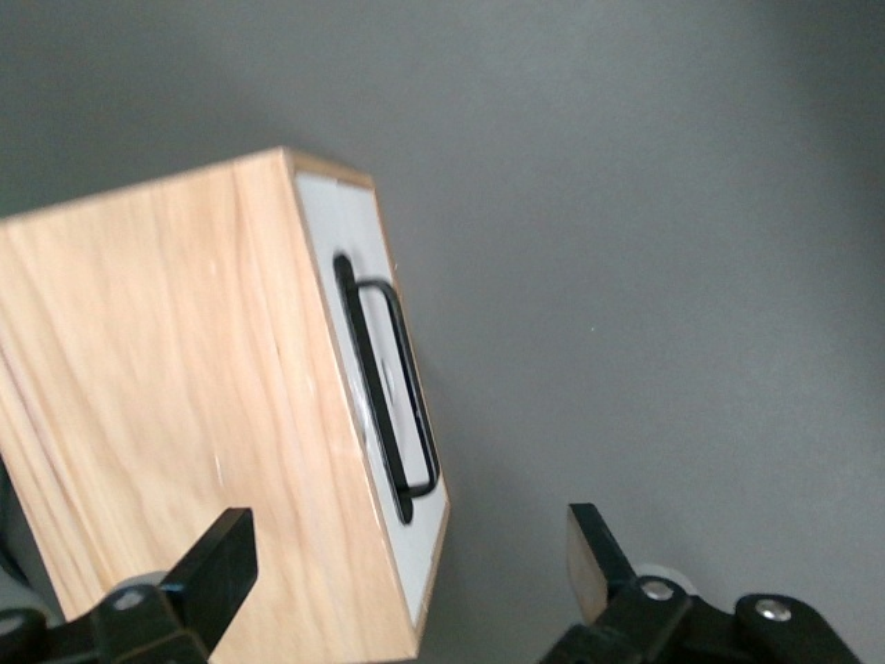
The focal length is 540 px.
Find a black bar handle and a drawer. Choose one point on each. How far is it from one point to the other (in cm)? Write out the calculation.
Black bar handle: pixel (349, 287), depth ≈ 36.5 cm
Drawer: pixel (185, 381), depth ≈ 34.4 cm
Offset across the image ≈ 12.0 cm
Depth offset = 36.5 - 34.4 = 2.1 cm
Total distance = sqrt(offset across the image^2 + depth offset^2) = sqrt(12.0^2 + 2.1^2) = 12.2 cm
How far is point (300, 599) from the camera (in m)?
0.367
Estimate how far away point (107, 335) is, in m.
0.344
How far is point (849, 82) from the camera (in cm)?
45.2
